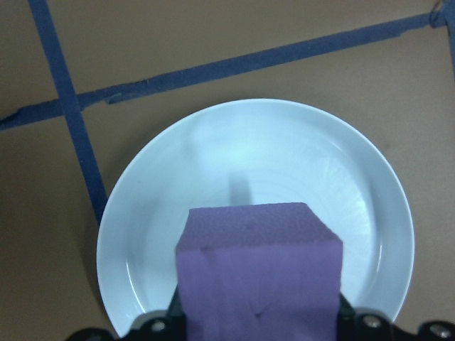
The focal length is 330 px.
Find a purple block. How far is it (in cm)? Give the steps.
Location: (259, 266)
Opposite edges: (177, 272), (340, 272)
Size in the image = 340 - 177 = 163 px
True size ≈ 5.8 cm
Depth = focal length × true size / size in the image = 330 × 5.8 / 163 = 11.7 cm
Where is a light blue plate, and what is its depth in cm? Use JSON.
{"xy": [249, 150], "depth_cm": 21.2}
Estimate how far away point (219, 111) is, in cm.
20.0
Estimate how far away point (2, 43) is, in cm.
19.6
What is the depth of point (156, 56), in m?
0.20
